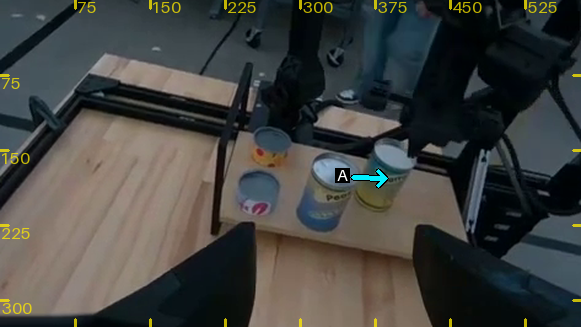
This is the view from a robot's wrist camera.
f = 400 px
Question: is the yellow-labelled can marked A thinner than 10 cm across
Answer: yep

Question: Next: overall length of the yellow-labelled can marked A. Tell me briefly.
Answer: I make the yellow-labelled can marked A about 11.5 cm.

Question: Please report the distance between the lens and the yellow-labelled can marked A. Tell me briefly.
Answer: Approximately 60.2 cm.

